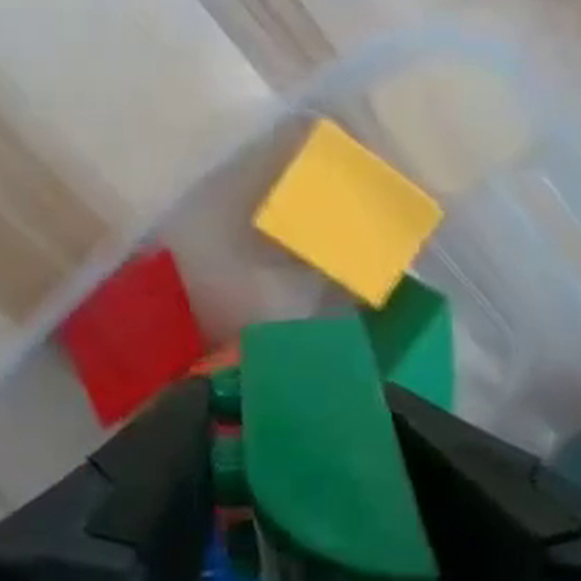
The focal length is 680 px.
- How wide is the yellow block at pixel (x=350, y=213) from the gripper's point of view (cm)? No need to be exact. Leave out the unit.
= 4
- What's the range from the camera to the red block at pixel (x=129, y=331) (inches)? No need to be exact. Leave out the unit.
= 7
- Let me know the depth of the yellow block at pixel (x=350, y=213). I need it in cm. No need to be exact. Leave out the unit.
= 16
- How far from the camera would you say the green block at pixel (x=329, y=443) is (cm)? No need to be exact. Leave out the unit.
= 8
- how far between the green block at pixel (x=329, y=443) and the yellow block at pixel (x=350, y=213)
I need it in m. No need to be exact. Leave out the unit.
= 0.09
